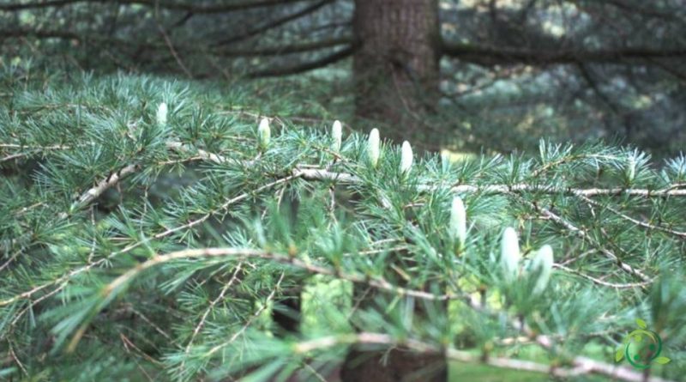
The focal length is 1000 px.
<question>What would the upright pollen cone at pixel column 509, row 254 measure tip to tip? I need it in cm.</question>
<answer>Estimated 4.2 cm.</answer>
<question>What would the small young cone at pixel column 458, row 221 measure tip to tip? I need it in cm.</question>
<answer>Estimated 4.4 cm.</answer>
<question>width of the upright pollen cone at pixel column 509, row 254? I need it in cm.</question>
<answer>Best guess: 1.5 cm.</answer>
<question>Guess how far the upright pollen cone at pixel column 509, row 254 is from the lens. I need it in cm.</question>
<answer>It's 78.3 cm away.</answer>
<question>I'd like to know the width of the small young cone at pixel column 458, row 221. I need it in cm.</question>
<answer>It's about 1.3 cm across.</answer>
